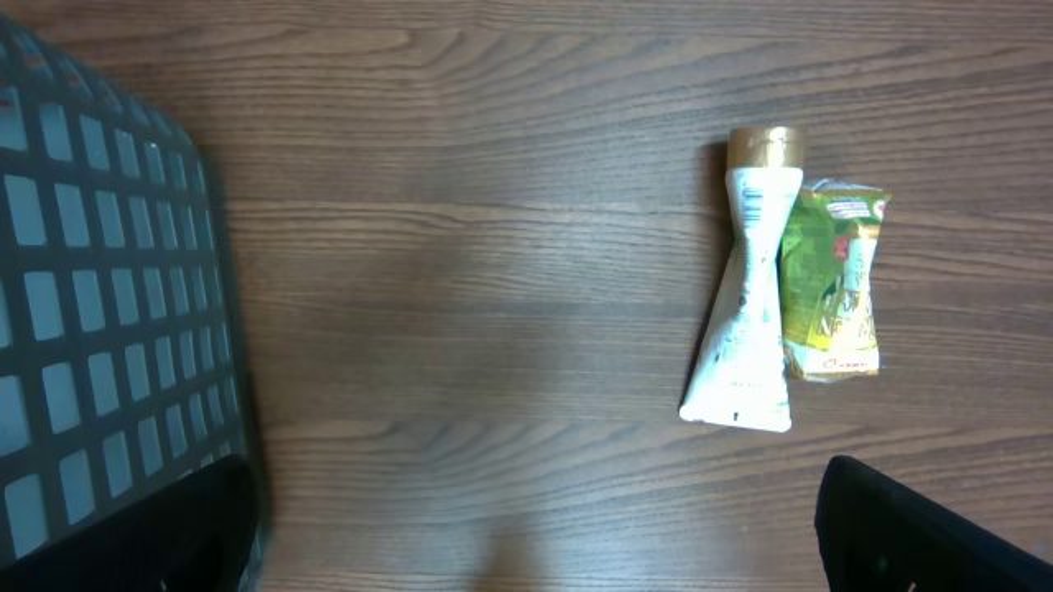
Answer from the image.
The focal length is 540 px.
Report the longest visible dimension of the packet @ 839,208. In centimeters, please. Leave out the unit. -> 13.2
